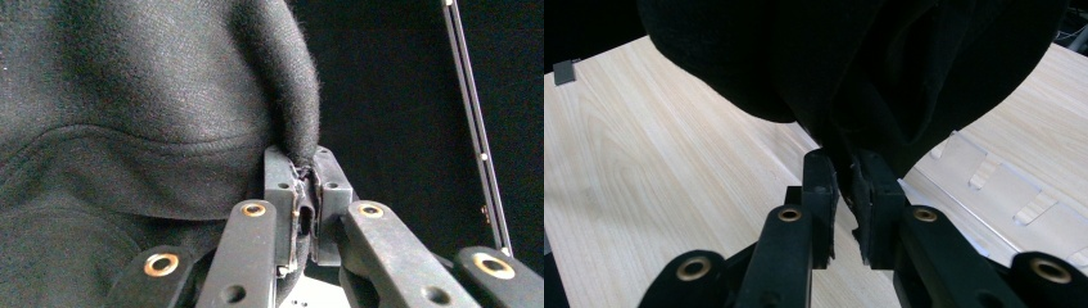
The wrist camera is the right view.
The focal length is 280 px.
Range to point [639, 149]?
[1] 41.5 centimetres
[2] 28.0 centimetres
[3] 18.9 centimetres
2
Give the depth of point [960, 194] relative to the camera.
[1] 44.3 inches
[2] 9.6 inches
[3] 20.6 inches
2
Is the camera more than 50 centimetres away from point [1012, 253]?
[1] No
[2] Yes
1
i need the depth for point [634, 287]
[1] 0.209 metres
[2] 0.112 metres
1
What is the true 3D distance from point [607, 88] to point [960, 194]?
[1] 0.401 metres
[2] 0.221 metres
1
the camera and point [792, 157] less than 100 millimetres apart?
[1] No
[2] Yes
1
